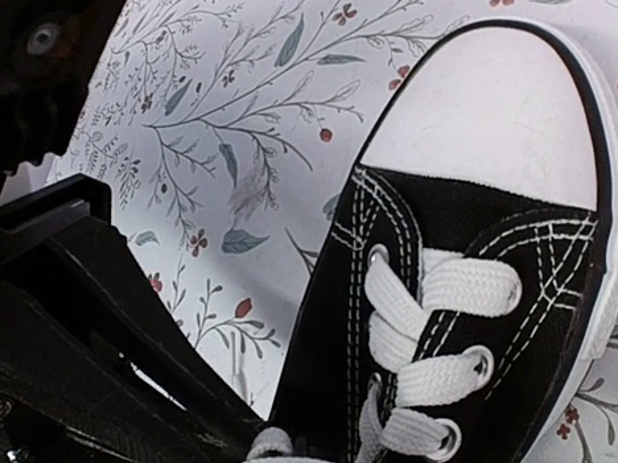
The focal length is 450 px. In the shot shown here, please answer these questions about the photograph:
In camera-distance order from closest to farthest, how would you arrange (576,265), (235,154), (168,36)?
(576,265) → (235,154) → (168,36)

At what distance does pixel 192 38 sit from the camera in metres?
0.32

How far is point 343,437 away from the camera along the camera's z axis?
116 millimetres

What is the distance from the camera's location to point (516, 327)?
3.51 inches

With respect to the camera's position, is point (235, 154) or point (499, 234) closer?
point (499, 234)

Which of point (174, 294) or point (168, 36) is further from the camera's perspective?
point (168, 36)

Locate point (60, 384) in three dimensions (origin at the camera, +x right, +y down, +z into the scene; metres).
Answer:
(-0.050, 0.031, 0.078)

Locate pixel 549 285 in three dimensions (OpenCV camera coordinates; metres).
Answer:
(0.051, 0.011, 0.086)

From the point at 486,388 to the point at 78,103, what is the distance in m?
0.11

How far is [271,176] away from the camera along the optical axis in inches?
8.25

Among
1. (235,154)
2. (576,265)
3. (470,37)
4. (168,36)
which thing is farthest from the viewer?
(168,36)

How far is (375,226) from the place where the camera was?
119 millimetres

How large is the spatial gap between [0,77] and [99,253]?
55 mm

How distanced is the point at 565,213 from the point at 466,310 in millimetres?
30

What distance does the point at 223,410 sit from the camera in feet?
0.31

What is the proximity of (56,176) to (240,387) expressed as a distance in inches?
16.16

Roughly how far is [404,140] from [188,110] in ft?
0.67

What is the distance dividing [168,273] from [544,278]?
0.21 meters

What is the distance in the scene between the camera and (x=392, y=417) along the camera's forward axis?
0.284 ft

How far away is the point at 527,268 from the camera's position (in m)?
0.09

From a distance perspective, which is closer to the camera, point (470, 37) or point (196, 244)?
point (470, 37)

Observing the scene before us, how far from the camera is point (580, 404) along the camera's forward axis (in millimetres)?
102

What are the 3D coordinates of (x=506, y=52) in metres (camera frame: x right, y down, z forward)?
(0.049, -0.045, 0.099)
